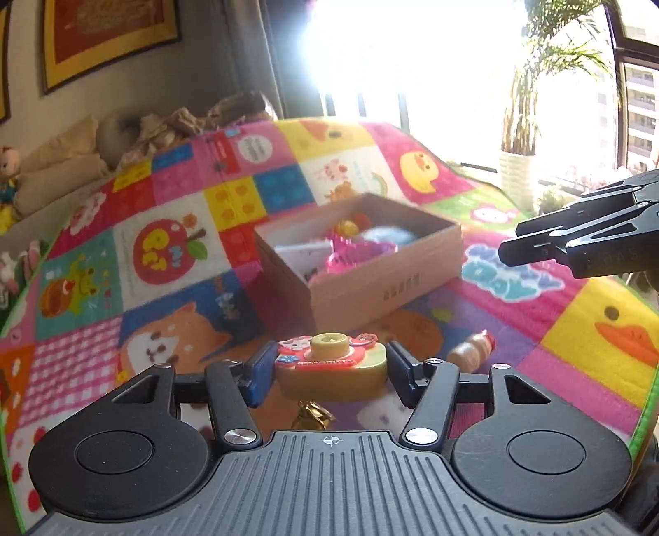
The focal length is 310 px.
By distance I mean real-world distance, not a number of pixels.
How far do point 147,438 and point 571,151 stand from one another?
206.6 centimetres

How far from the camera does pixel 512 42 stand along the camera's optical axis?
119.8 centimetres

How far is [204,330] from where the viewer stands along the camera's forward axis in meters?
0.353

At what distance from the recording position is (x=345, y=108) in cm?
337.8

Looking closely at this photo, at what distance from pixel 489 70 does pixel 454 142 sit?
0.819 metres

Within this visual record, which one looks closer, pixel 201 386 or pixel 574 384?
pixel 201 386

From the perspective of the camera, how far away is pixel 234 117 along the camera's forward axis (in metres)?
0.833

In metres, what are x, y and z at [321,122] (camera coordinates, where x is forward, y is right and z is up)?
(0.689, -0.023, 0.364)

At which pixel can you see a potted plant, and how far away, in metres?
(519, 164), 1.460 metres

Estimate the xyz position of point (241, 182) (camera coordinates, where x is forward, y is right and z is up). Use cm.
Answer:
(58.0, -17.8, 18.0)

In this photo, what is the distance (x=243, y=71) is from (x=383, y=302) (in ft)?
3.056

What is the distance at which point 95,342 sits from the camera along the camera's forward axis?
35.4 centimetres

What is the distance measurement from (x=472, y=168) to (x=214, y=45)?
209.6 cm

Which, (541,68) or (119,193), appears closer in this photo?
(119,193)

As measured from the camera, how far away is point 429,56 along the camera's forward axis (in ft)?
6.666

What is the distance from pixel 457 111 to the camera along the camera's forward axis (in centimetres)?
216.7

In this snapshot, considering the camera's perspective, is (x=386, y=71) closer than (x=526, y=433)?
No

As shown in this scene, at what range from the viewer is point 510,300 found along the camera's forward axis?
306mm
